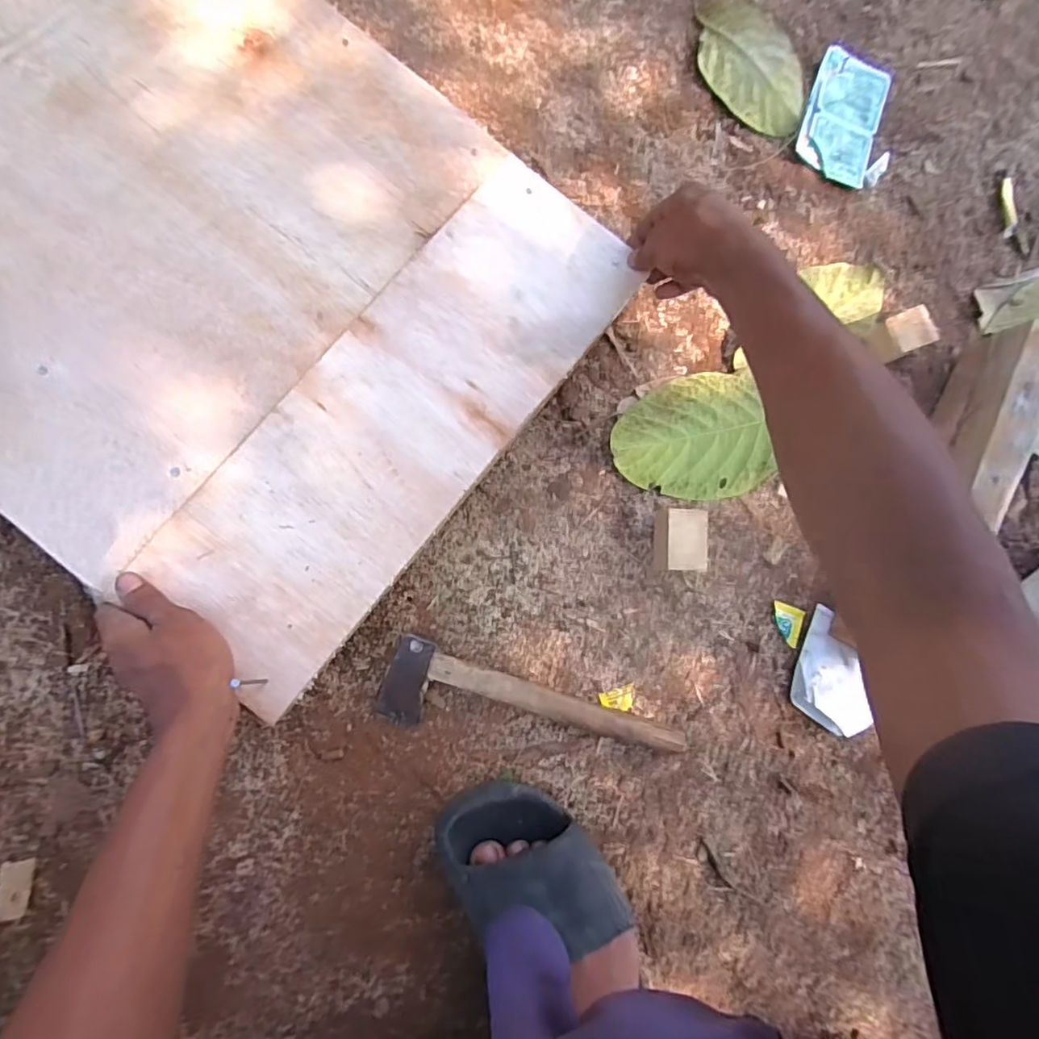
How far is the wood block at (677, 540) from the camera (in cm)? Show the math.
Opposite edges: (682, 508), (682, 572)
Physical span parallel to the image plane ≈ 5.9 cm
Span in pixels = 572 − 508 = 64 px
Focal length ≈ 560 px
Depth = focal length × physical span / span in pixels = 560 × 5.9 / 64 = 51.6 cm
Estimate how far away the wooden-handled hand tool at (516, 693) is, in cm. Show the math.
Opposite edges: (397, 645), (686, 750)
Physical span parallel to the image plane ≈ 26.5 cm
Span in pixels = √((686 − 397)² + (750 − 645)²) = 307 px
Depth = focal length × physical span / span in pixels = 560 × 26.5 / 307 = 48.3 cm
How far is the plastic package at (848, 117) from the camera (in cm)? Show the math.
Opposite edges: (860, 60), (824, 179)
Physical span parallel to the image plane ≈ 13.2 cm
Span in pixels = √((860 − 824)² + (179 − 60)²) = 124 px
Depth = focal length × physical span / span in pixels = 560 × 13.2 / 124 = 59.6 cm
